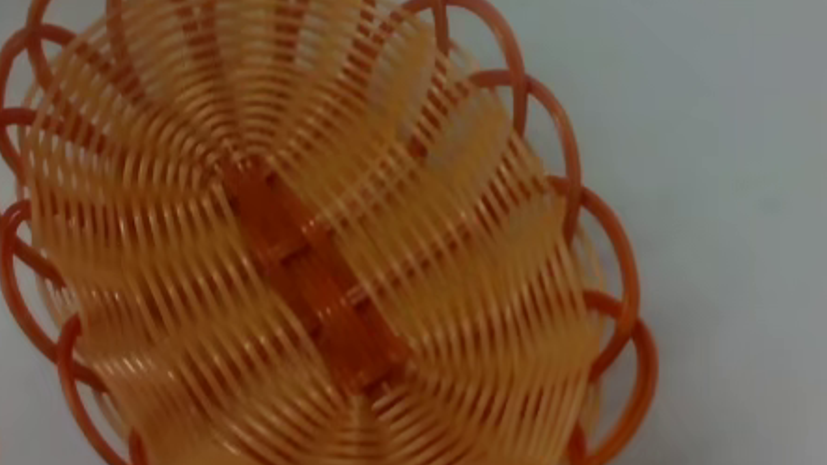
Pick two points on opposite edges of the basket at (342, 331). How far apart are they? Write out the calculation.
True size ~ 12.1 cm
Edges: (58, 376), (569, 120)
Size in the image = sqrt((569 - 58)**2 + (376 - 120)**2) = 572 px
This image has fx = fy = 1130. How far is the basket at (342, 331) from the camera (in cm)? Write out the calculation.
Distance from the camera = focal length * true size / size in the image = 1130 * 12.1 / 572 = 23.9 cm
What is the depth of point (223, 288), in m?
0.27
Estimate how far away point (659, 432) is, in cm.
25.5
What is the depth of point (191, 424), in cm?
24.3
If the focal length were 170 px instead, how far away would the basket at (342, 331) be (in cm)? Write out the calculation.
Distance from the camera = focal length * true size / size in the image = 170 * 12.1 / 572 = 3.6 cm
